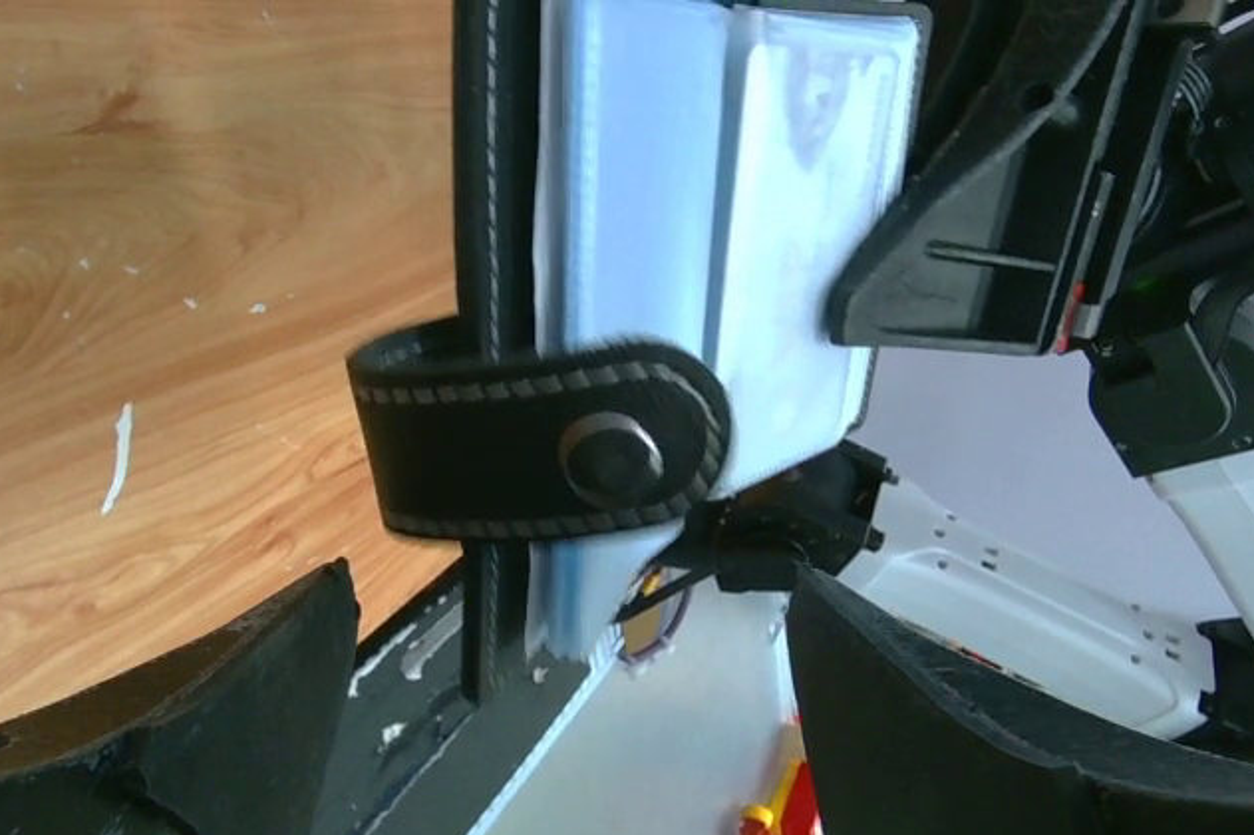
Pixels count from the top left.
estimated width of the dark round snap stud (cm): 1.2
the dark round snap stud distance to camera (cm): 10.3
